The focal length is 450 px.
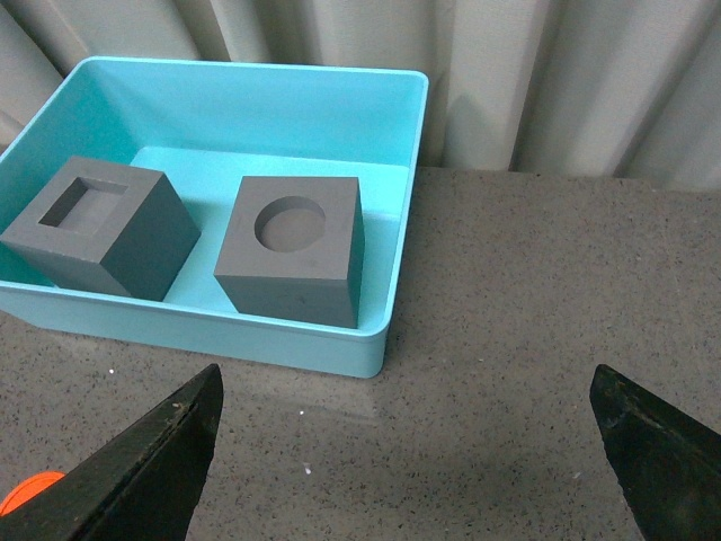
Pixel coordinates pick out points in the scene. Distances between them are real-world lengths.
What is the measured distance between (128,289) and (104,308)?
0.06 m

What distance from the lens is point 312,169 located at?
0.45 m

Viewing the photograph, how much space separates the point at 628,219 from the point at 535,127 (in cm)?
12.2

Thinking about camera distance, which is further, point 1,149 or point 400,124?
point 1,149

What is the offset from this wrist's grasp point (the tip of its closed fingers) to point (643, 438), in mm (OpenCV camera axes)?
(45, 8, -17)

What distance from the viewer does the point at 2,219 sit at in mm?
341

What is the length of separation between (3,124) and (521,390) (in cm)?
56.4

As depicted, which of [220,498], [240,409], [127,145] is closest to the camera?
[220,498]

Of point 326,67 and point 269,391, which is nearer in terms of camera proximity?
point 269,391

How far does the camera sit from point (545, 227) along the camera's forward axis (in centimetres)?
39.5

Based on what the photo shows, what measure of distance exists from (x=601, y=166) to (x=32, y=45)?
0.54 metres

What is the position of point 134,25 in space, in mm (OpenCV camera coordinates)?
(-191, -212, 375)

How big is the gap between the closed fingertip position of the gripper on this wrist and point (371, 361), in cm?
19.7

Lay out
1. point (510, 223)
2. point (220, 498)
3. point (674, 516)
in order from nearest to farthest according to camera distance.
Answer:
1. point (674, 516)
2. point (220, 498)
3. point (510, 223)

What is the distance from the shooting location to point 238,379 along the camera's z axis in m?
0.34

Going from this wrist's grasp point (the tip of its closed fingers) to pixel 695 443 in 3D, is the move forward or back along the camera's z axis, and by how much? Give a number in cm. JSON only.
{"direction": "back", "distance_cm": 2.7}

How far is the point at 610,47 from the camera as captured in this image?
1.140ft

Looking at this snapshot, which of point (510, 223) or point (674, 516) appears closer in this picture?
point (674, 516)

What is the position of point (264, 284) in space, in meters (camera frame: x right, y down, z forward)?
(-0.064, 0.006, 0.297)

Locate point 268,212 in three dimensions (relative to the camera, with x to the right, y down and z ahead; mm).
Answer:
(-67, -46, 326)

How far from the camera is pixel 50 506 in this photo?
60mm

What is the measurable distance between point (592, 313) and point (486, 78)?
207 millimetres

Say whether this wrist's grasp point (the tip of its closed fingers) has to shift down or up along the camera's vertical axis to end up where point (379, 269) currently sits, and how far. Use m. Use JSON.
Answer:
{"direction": "up", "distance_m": 0.028}

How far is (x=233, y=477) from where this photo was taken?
303mm

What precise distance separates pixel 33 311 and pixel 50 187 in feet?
0.32

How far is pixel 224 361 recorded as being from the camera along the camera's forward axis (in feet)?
1.14

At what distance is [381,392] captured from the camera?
327mm
